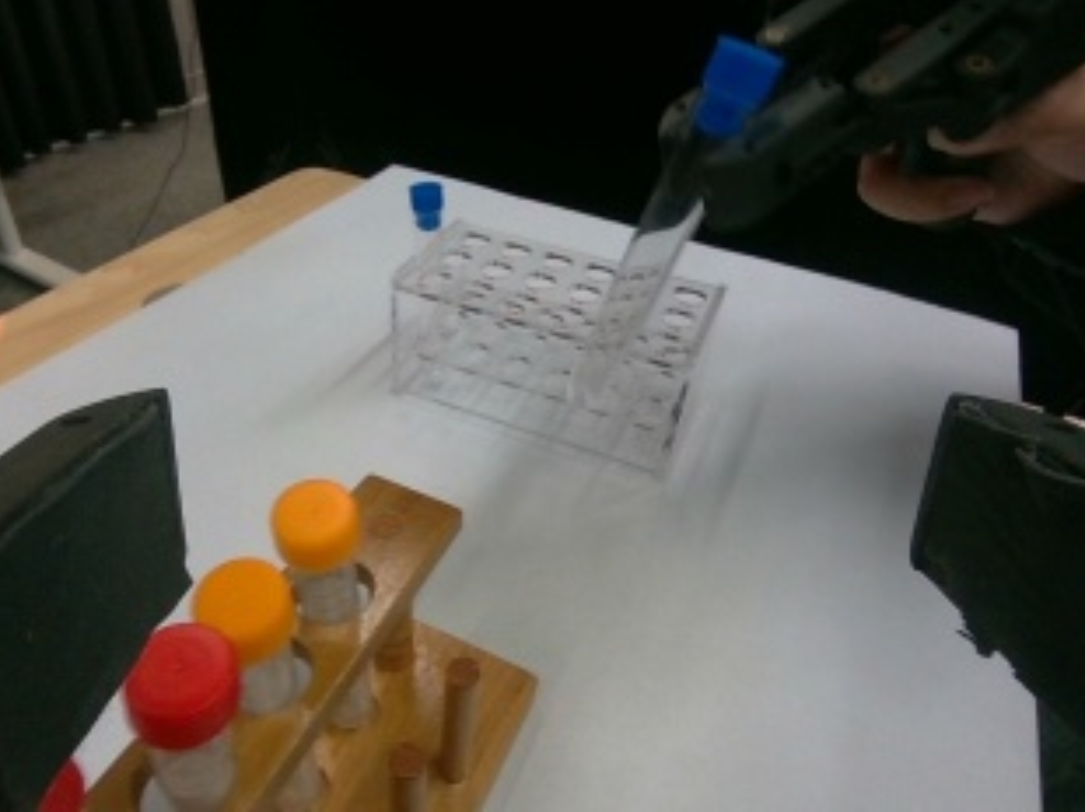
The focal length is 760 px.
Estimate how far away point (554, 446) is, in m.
0.394
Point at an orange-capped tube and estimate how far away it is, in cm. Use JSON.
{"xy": [243, 593], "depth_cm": 16.2}
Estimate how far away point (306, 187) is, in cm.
68.6
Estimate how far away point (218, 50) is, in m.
1.440
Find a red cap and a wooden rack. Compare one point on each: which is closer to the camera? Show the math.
Red cap: pixel (183, 677), depth ≈ 13.9 cm
Wooden rack: pixel (411, 540), depth ≈ 22.9 cm
Compare the depths: 13.9 < 22.9
Closer to the camera: red cap
